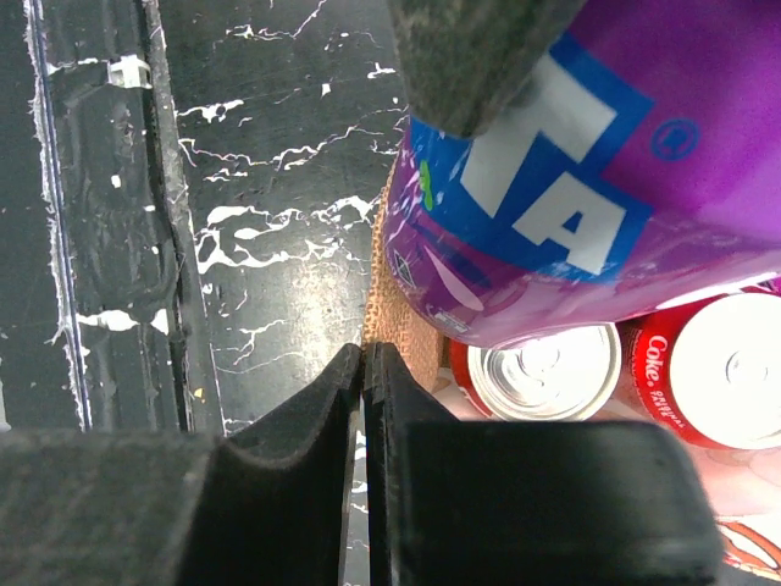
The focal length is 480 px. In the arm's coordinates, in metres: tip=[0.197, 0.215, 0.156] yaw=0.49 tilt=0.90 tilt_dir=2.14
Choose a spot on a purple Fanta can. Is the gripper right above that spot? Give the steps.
Purple Fanta can: at (619, 192)
Where the gripper would land: (365, 351)
Offset right in the picture ≈ 0.041 m
Offset up in the picture ≈ 0.028 m
Picture right, in the arm's axes = (cos(yaw), sin(yaw)) = (cos(0.49), sin(0.49)) = (0.882, 0.471)
Picture up, in the arm's axes = (-sin(yaw), cos(yaw)) = (-0.471, 0.882)
Move = offset right × picture right + offset up × picture up = 0.041 × (0.882, 0.471) + 0.028 × (-0.471, 0.882) = (0.023, 0.044) m
Target = tip + move = (0.197, 0.215) + (0.023, 0.044) = (0.220, 0.259) m
Distance to move = √(0.023² + 0.044²) = 0.050 m
Lined up (within 0.02 m)? 0.050 ≥ 0.02, so no
